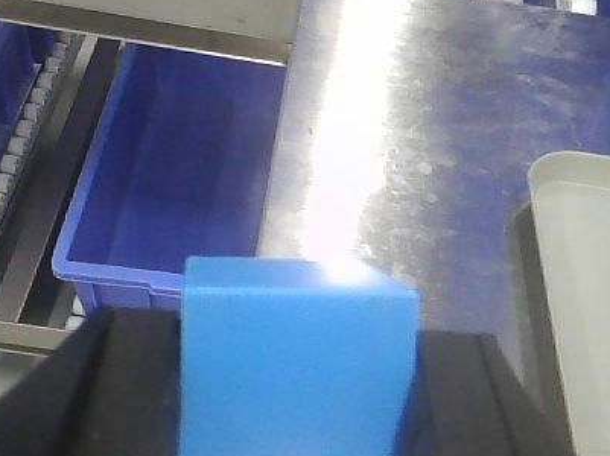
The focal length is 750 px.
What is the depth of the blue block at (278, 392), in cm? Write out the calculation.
Real span ≈ 3.2 cm
Edges: (181, 390), (406, 396)
Span in pixels = √((406 - 181)² + (396 - 390)²) = 225 px
Distance = focal length × real span / span in pixels = 750 × 3.2 / 225 = 10.7 cm
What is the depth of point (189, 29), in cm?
61.9
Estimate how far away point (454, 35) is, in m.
0.513
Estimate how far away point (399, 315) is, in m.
0.107
